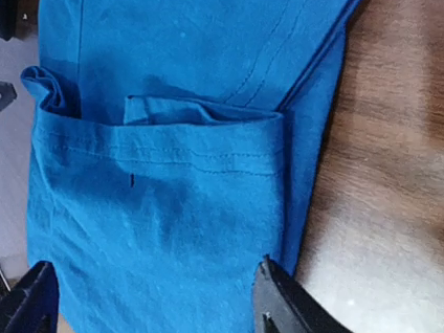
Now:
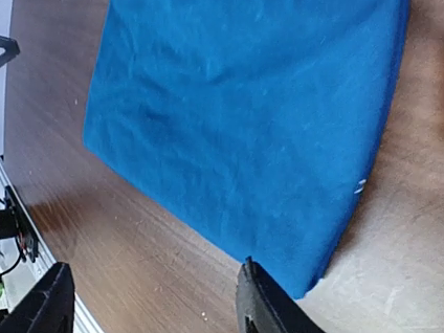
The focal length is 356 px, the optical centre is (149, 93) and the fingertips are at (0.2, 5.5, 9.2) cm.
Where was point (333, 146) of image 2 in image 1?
out of view
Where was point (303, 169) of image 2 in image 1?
out of view
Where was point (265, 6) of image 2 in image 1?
[135, 236]
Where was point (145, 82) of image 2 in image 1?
[64, 239]
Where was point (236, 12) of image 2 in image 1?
[110, 232]
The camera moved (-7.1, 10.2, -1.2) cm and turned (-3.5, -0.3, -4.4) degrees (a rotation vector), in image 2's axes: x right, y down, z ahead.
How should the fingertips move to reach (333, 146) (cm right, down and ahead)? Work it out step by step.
Match in image 1: out of view, so can't triangulate
Depth by eye ≈ 15.9 cm
Right of the camera ≈ 9.1 cm
Down from the camera ≈ 2.6 cm
From the fingertips = (right, down, depth) - fingertips = (9.1, 2.6, 15.9) - (0.2, 5.5, 9.2) = (8.9, -2.9, 6.7) cm
Between the fingers? no
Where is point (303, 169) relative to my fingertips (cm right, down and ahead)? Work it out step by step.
Match in image 1: out of view, so can't triangulate
Depth by eye ≈ 17.2 cm
Right of the camera ≈ 8.1 cm
Down from the camera ≈ 4.0 cm
From the fingertips = (right, down, depth) - fingertips = (8.1, 4.0, 17.2) - (0.2, 5.5, 9.2) = (7.9, -1.5, 8.0) cm
Between the fingers? no
